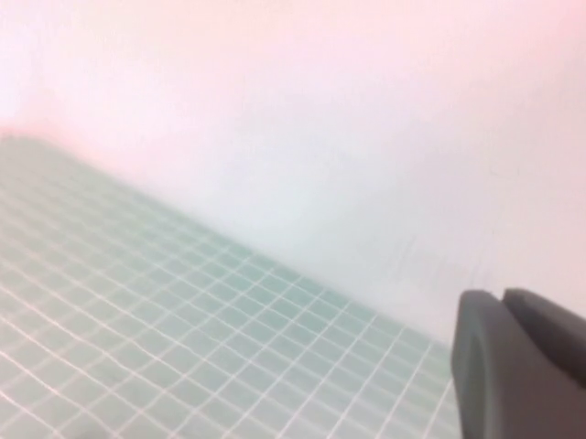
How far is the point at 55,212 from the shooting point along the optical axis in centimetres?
107.0

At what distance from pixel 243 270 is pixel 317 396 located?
0.318 meters

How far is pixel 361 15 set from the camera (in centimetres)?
71.3

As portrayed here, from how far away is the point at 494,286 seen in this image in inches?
30.59

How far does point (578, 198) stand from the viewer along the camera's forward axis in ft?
2.216

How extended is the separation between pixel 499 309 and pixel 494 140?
647 mm

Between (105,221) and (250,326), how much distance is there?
39.2 centimetres

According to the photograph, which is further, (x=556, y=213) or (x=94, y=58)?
(x=94, y=58)

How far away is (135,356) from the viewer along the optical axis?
77.9cm

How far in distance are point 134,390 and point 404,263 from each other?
42.2 cm

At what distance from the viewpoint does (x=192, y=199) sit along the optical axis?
1.031m

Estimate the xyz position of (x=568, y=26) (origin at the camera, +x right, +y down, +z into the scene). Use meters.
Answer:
(0.299, -0.222, 0.604)

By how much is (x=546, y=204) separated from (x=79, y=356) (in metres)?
0.640

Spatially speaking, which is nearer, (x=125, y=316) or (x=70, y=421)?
(x=70, y=421)

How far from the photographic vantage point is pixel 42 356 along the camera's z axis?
0.744 metres

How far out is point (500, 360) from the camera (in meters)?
0.069

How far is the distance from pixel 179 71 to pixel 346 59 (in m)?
0.303

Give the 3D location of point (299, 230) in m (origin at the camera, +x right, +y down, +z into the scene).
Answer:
(0.015, -0.001, 0.923)

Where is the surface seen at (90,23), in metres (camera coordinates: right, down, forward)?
(-0.347, -0.361, 0.969)

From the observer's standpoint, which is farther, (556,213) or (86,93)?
(86,93)

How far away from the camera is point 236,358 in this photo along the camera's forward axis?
0.819 meters
